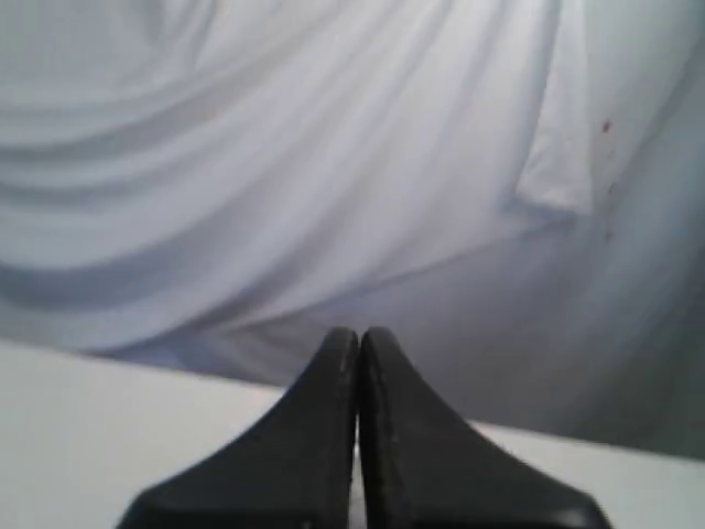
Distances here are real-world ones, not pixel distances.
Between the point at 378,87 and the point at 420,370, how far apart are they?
2.323ft

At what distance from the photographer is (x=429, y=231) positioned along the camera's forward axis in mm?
1270

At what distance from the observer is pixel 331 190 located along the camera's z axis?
1288 mm

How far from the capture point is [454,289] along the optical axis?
4.282ft

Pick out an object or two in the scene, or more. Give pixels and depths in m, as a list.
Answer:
- pale draped backdrop cloth (331, 165): 1.267 m

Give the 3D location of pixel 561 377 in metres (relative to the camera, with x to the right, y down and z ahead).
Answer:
(0.503, 0.324, 1.312)

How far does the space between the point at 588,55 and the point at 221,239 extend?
93.0 cm

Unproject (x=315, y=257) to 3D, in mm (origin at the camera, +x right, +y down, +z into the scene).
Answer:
(-90, 37, 1357)

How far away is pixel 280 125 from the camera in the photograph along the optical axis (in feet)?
4.134

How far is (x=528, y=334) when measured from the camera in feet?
4.257

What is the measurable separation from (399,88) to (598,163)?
1.467 ft

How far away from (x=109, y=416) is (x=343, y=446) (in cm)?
89.9

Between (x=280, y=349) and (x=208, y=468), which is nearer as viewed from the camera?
(x=208, y=468)

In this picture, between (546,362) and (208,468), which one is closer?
(208,468)

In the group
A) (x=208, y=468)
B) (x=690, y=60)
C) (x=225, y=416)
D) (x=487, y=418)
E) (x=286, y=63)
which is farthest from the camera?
(x=487, y=418)

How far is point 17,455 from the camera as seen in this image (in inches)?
30.37

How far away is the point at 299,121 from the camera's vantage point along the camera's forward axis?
4.094ft

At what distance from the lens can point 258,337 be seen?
1491 millimetres
